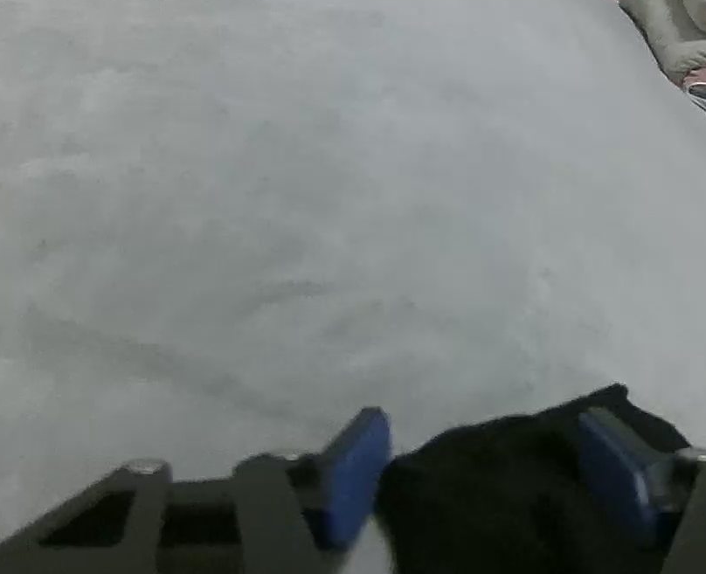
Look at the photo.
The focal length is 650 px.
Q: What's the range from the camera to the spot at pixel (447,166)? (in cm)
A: Close to 28.6cm.
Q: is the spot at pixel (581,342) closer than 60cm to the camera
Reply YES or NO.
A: YES
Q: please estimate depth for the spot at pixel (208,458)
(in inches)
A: Somewhere near 5.4in.
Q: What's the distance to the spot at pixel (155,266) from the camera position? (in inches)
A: That's 6.6in.
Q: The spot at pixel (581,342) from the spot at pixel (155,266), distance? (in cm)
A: I'd say 15.7cm.
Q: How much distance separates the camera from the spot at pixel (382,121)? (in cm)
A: That's 28.8cm.
